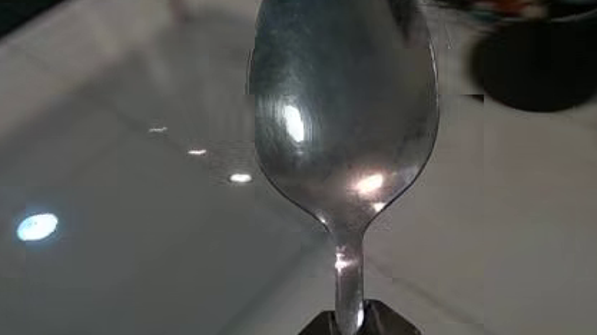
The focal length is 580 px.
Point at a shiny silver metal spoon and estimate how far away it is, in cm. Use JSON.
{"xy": [344, 79], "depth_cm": 12.0}
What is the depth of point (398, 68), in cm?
11.9
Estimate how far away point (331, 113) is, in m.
0.120
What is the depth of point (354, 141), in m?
0.118
